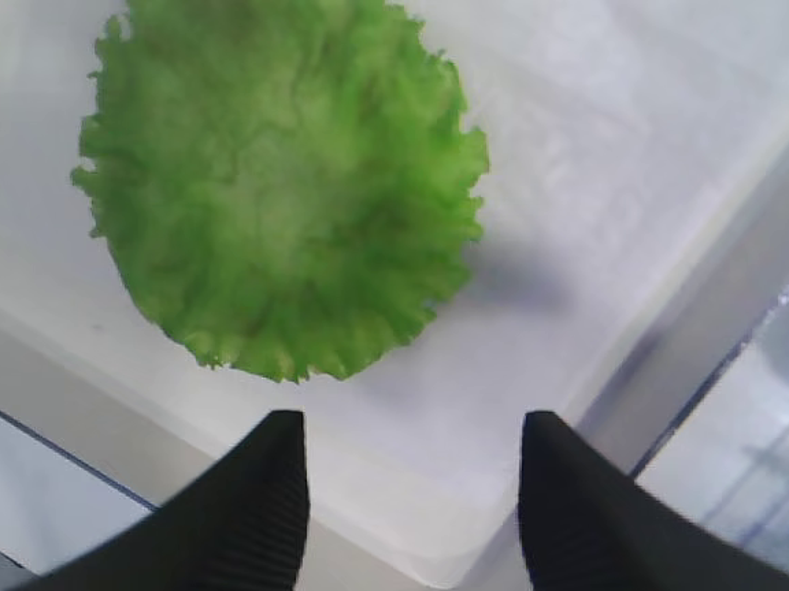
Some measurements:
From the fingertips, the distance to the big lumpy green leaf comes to 3.6 in.
